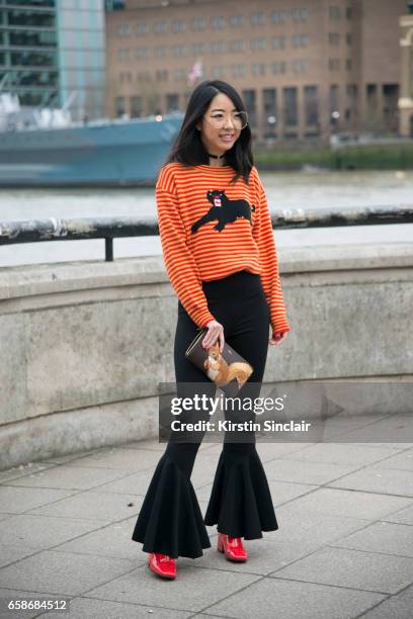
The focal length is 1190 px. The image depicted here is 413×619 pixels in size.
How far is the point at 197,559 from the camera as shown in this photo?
3877 mm

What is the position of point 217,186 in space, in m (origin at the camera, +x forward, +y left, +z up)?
(3.71, -0.03, 0.39)

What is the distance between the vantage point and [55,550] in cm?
396

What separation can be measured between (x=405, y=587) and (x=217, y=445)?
2118mm

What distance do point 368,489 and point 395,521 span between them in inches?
18.3

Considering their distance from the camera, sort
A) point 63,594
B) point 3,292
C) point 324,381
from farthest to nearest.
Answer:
point 324,381
point 3,292
point 63,594

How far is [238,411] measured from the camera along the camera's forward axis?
3.80m

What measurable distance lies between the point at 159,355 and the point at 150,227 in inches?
24.1

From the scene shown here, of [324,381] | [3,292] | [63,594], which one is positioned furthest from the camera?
[324,381]

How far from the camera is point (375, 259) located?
603cm

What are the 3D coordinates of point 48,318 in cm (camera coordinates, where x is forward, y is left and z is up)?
(520, 69, -4)

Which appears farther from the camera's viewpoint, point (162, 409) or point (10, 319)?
point (10, 319)

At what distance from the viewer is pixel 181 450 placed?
12.3 ft

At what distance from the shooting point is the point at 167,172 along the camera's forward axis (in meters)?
3.70

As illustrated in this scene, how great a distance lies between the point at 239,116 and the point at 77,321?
1.85 m

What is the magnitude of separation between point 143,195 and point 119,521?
5216cm

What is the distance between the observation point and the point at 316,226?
20.0 ft

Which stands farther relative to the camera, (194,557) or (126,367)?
(126,367)

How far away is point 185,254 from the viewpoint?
12.0 ft

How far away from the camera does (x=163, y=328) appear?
18.4 feet

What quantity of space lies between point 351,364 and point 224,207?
254 cm

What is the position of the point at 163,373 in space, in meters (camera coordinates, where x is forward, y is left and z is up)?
(5.66, 0.21, -0.31)

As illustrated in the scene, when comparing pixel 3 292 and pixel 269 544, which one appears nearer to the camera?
pixel 269 544
